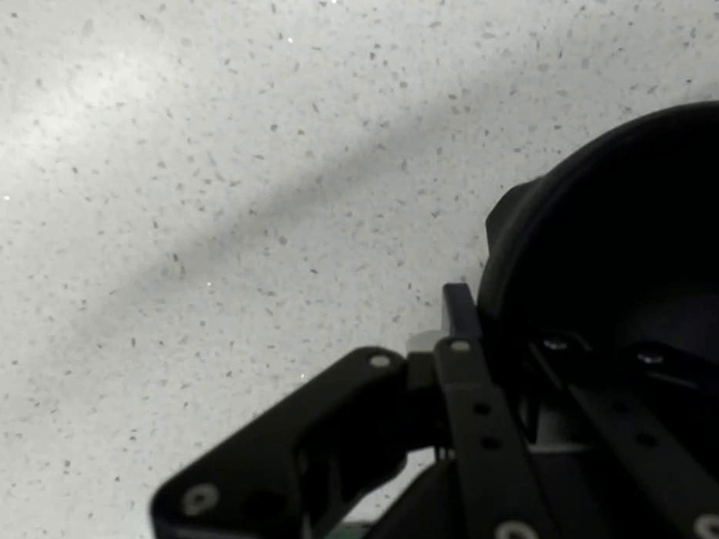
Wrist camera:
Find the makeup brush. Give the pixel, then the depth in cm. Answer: I can't find the makeup brush in this picture.
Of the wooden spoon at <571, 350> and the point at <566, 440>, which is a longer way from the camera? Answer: I can't answer that: there isn't a wooden spoon in the photo.
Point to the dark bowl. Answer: <711, 221>
